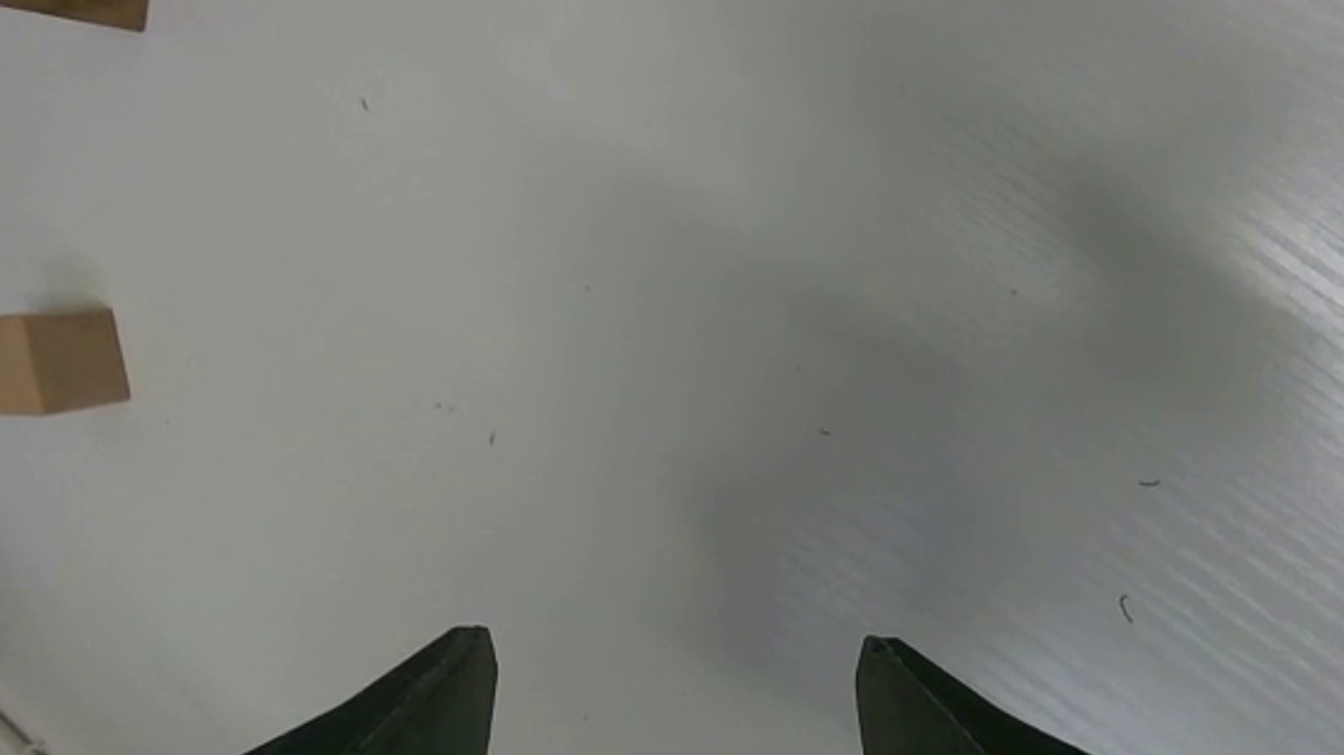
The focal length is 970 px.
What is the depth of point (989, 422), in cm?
20.4
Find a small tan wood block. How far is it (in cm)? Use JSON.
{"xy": [42, 364], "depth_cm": 28.6}
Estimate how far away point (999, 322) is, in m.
0.198
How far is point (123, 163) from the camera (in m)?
0.285
